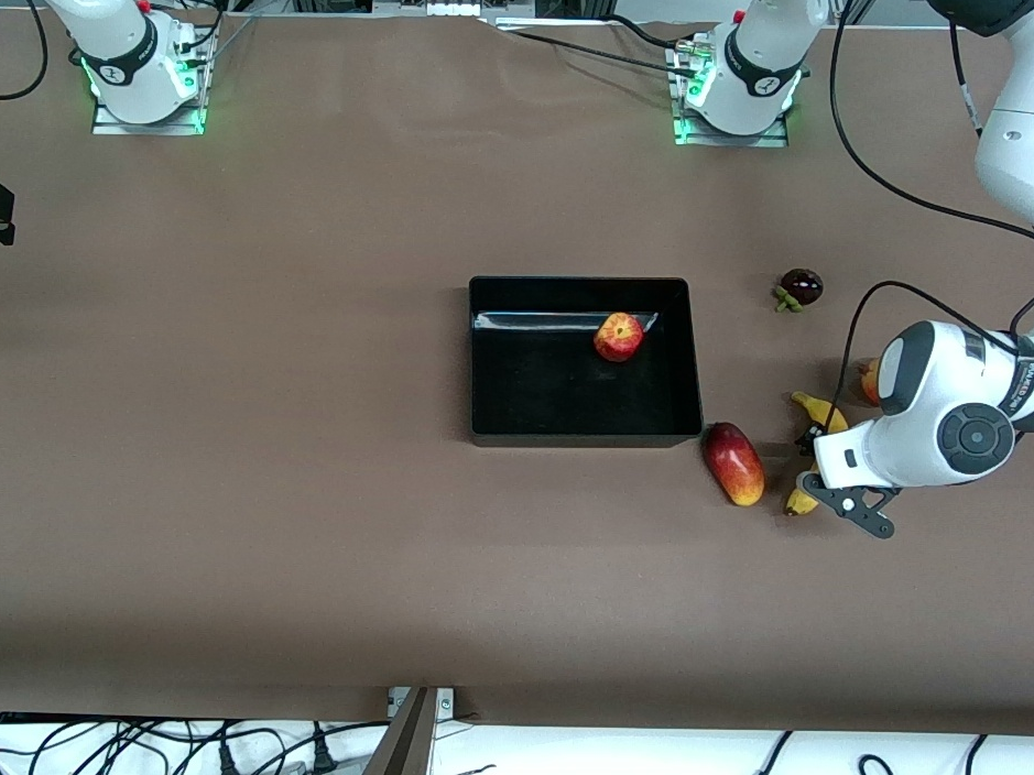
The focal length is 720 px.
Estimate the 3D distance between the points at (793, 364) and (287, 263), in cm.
82.0
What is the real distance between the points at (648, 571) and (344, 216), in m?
0.74
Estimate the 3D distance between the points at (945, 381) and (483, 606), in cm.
61.4
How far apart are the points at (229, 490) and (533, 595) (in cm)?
46.5
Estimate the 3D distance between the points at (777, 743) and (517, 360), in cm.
63.2
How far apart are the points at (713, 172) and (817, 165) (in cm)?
18.2
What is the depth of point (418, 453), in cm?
107.8
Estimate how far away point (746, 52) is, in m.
1.13
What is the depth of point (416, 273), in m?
1.17
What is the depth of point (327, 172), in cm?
123.4
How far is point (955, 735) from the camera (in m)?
0.95
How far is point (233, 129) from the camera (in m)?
1.26
